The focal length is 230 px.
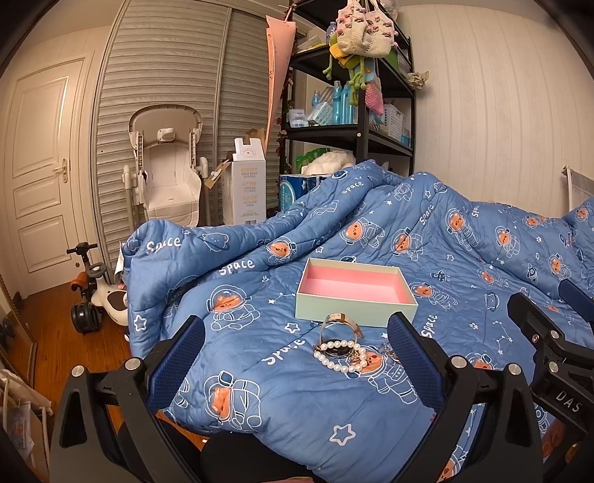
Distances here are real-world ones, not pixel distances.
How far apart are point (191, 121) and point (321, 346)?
147.9 centimetres

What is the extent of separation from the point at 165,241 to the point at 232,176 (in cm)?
39.2

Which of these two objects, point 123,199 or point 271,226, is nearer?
point 271,226

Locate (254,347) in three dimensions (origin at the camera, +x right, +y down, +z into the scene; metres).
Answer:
(-0.058, 0.143, 0.285)

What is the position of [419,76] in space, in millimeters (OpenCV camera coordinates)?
(800, -1096, 1055)

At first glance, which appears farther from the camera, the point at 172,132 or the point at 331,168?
the point at 172,132

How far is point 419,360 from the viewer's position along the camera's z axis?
7.3 cm

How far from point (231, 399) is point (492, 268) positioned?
74.8cm

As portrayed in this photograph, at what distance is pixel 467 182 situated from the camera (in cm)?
115.9

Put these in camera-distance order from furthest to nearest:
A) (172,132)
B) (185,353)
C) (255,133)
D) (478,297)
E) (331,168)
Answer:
(172,132)
(331,168)
(255,133)
(478,297)
(185,353)

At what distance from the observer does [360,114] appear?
0.81m

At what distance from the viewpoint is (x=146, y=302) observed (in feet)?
1.03

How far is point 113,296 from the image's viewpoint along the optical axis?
100.2 cm

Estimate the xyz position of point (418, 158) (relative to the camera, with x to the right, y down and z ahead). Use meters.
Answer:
(0.849, -0.591, 1.375)

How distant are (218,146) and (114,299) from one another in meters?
1.25

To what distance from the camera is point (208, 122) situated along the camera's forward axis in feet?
4.54

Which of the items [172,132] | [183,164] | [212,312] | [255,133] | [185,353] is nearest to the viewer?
[185,353]

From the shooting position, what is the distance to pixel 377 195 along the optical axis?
2.110 ft

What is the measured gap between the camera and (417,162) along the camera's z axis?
1391mm

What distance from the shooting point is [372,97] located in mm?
766

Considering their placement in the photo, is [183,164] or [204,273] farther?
[183,164]

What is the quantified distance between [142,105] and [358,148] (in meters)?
1.31

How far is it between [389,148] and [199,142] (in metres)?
1.22
